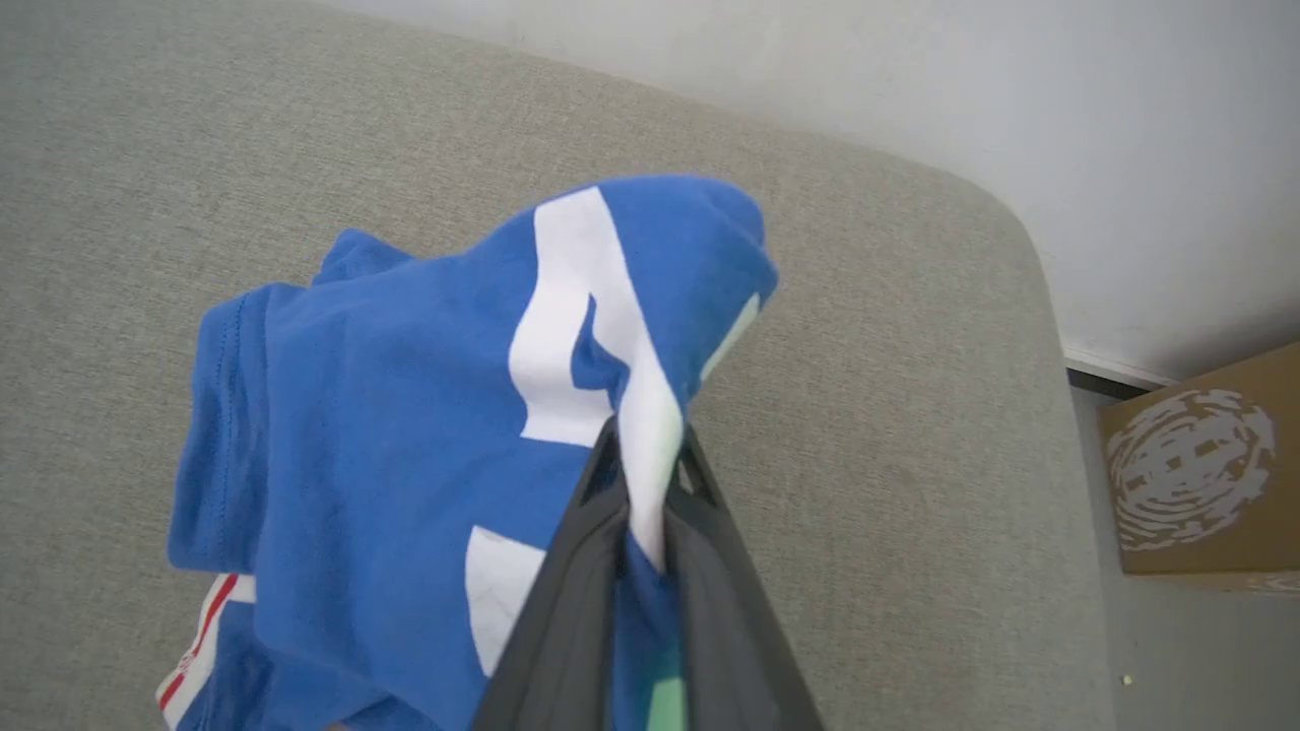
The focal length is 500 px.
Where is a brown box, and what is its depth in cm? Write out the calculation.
Position in the image: (1203, 438)
Endpoints: (1200, 377), (1200, 583)
Span in pixels = 583 − 377 = 206 px
True span ≈ 26.2 cm
Distance = focal length × true span ÷ span in pixels = 500 × 26.2 ÷ 206 = 63.6 cm
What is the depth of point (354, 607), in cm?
15.0
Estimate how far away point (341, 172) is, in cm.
26.2
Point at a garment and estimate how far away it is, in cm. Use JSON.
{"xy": [412, 387], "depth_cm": 15.0}
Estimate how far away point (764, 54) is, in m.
0.420
